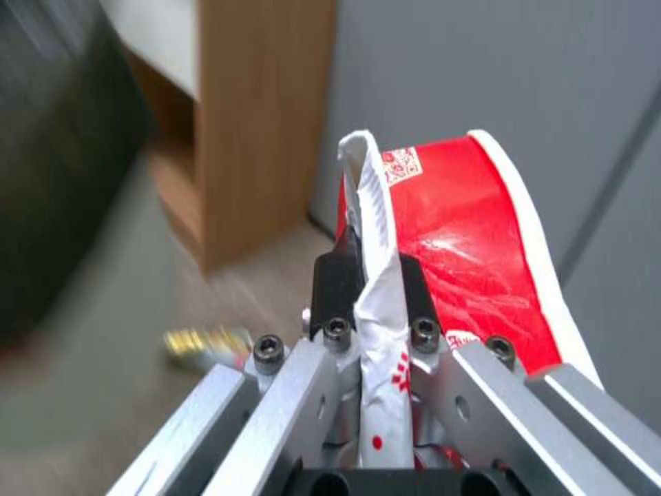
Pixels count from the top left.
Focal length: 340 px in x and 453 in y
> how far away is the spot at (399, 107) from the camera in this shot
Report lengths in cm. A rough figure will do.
62 centimetres
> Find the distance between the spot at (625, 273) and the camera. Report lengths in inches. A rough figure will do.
18 inches
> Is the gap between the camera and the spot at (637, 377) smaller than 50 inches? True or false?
true
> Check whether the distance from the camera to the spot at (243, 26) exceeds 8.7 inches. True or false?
true
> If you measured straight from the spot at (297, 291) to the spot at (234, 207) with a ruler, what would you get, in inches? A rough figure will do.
8 inches
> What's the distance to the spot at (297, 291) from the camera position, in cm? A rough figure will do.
74 centimetres
